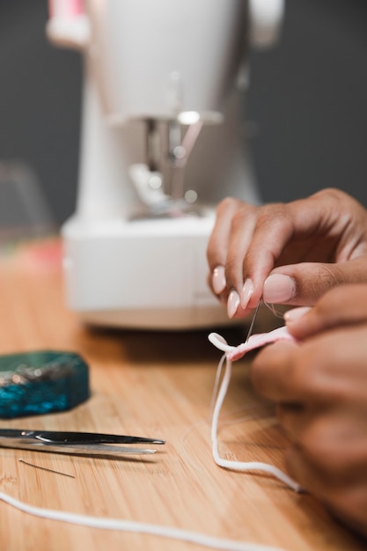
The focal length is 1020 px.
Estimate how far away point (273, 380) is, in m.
0.60
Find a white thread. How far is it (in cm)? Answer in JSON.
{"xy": [216, 419], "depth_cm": 70.7}
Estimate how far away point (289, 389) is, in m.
0.58
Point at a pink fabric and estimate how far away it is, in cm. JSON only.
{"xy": [251, 342], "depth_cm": 66.1}
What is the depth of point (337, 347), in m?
0.56
